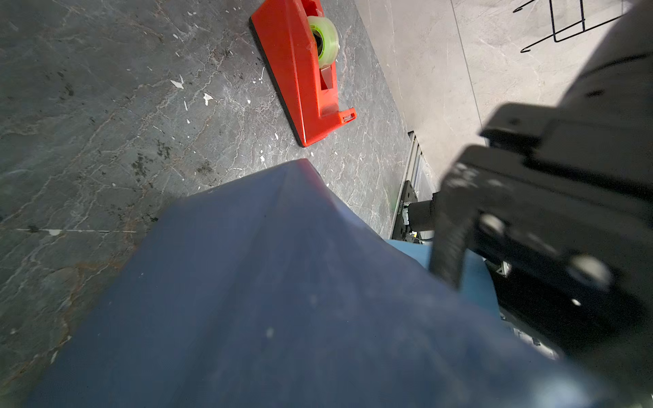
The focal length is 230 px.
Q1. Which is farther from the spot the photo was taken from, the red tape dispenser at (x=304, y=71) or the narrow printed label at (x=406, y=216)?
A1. the narrow printed label

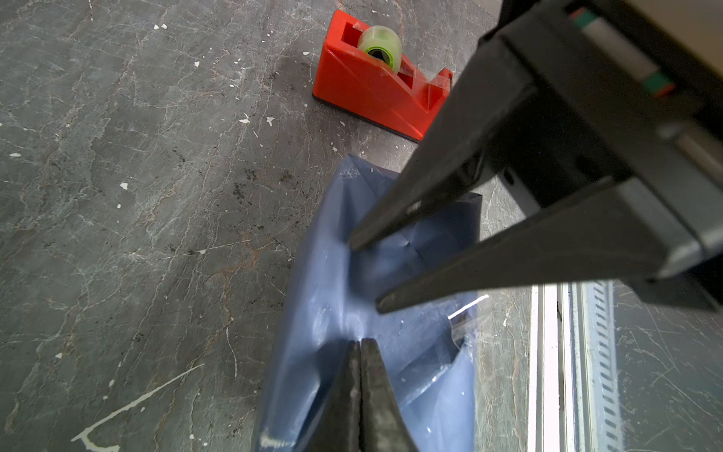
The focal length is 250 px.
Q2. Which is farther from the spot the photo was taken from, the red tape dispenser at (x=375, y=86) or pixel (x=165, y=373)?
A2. the red tape dispenser at (x=375, y=86)

